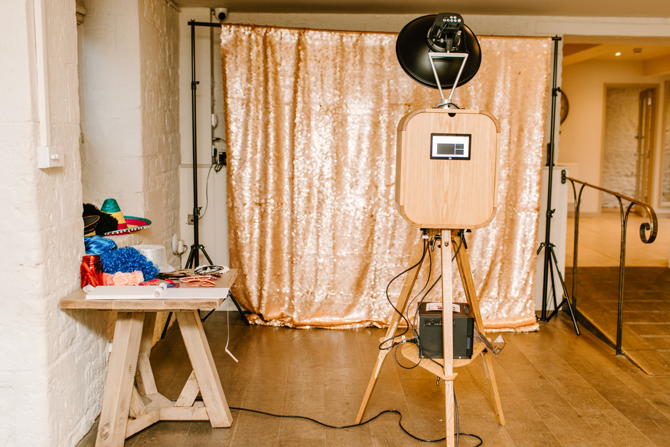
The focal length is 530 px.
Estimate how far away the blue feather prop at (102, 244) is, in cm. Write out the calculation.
Edges: (85, 249), (116, 244)
Real span ≈ 13.6 cm
Span in the image = √((116 - 85)² + (249 - 244)²) = 31 px
Distance = focal length · real span / span in the image = 530 · 13.6 / 31 = 232.5 cm
